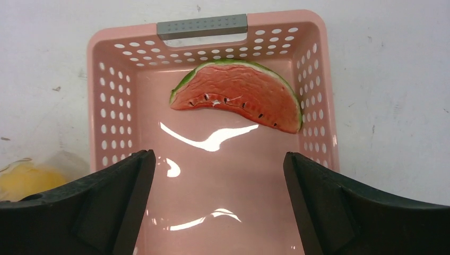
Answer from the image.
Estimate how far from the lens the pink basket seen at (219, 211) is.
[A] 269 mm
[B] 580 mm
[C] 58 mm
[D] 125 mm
[A] 269 mm

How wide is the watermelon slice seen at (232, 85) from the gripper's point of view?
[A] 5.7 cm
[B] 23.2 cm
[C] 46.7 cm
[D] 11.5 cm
[A] 5.7 cm

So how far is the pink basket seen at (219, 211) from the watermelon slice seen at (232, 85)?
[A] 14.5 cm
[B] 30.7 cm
[A] 14.5 cm

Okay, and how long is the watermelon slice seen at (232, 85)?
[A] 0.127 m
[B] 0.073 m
[A] 0.127 m

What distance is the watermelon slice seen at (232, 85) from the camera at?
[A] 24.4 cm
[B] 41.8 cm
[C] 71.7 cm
[A] 24.4 cm

